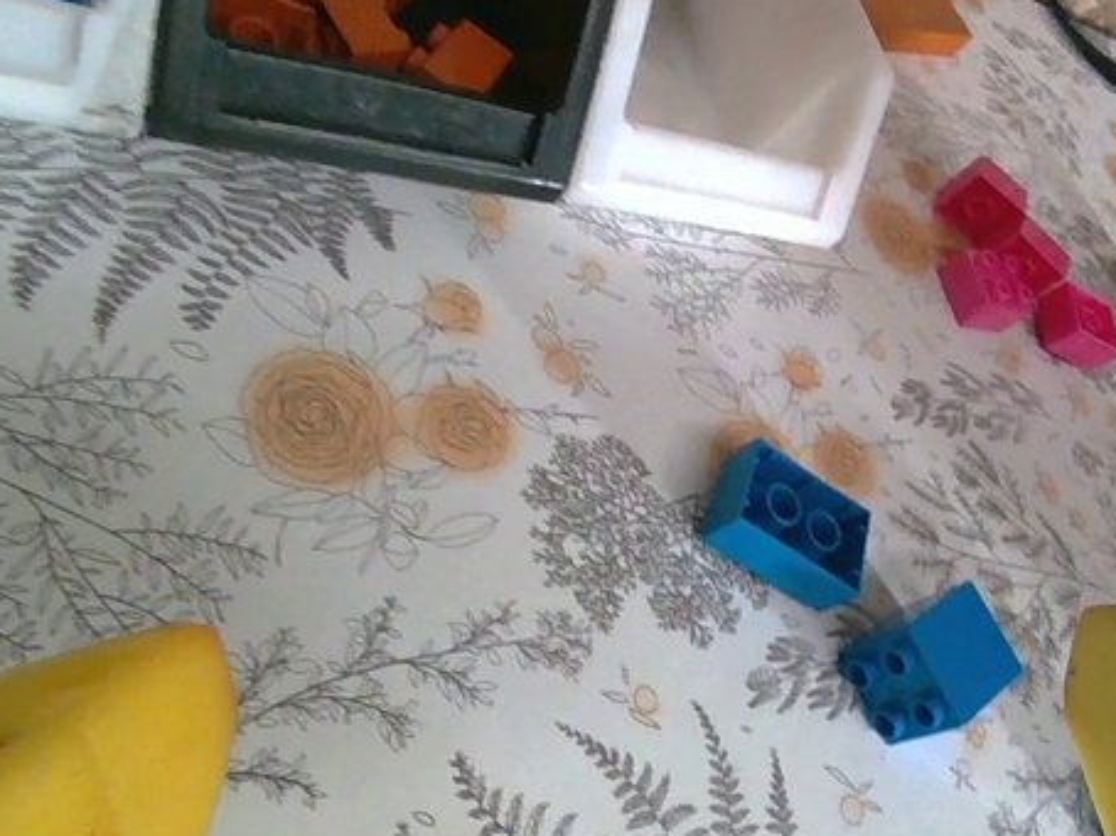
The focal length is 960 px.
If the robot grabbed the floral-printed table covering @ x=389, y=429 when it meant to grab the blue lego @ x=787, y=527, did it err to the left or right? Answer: left
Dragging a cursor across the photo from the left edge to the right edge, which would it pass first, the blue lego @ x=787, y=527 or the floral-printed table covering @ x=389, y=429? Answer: the floral-printed table covering
